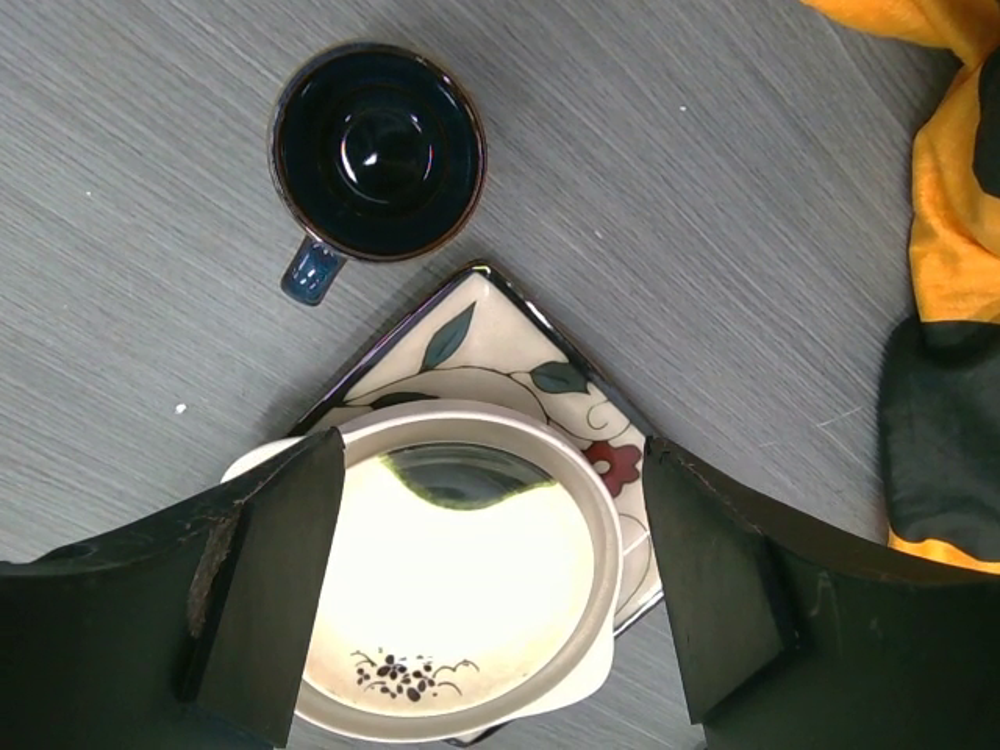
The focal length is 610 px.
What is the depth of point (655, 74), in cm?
25.8
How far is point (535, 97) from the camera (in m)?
0.254
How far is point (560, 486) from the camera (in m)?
0.280
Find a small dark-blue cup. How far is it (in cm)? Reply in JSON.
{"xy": [377, 132], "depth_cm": 21.1}
